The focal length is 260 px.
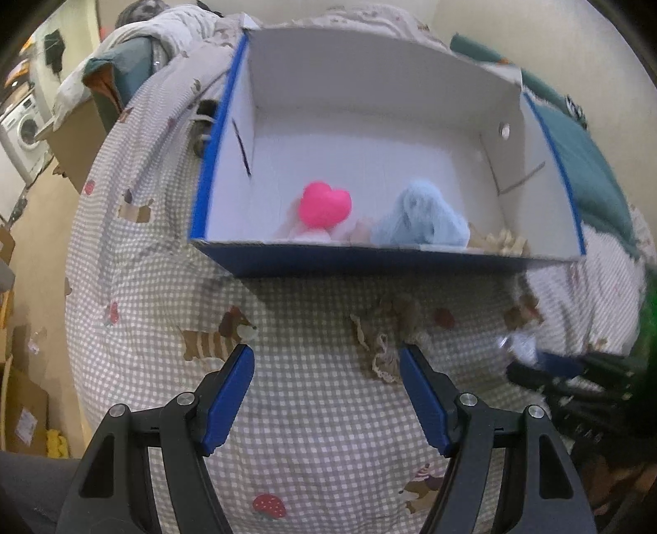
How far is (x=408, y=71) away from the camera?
220 millimetres

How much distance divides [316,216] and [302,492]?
0.734 ft

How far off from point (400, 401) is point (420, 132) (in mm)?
319

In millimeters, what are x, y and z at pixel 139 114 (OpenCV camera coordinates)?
(-302, -251, 270)

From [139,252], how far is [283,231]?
16.2cm

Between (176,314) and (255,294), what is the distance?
74mm

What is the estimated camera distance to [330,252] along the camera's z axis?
143 mm

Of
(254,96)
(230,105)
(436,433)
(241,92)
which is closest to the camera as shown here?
(436,433)

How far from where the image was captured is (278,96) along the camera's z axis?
0.853ft

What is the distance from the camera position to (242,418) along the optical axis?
150 millimetres

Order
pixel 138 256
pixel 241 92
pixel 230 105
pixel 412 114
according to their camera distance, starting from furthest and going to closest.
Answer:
pixel 412 114
pixel 138 256
pixel 241 92
pixel 230 105

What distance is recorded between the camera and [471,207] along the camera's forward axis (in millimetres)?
279

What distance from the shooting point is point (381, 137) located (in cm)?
28.5

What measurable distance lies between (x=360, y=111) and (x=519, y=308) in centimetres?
31.4

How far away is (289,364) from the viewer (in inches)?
7.38

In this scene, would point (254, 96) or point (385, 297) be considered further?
point (254, 96)

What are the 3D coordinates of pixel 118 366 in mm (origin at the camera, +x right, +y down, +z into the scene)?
(-191, 87, 159)

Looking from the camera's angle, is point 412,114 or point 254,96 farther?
point 412,114

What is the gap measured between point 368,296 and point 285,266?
84mm

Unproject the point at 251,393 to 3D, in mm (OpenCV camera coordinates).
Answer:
(-57, 93, 165)

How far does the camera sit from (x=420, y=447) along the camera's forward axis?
152mm

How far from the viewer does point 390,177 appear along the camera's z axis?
27.3 centimetres

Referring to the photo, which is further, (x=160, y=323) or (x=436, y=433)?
(x=160, y=323)
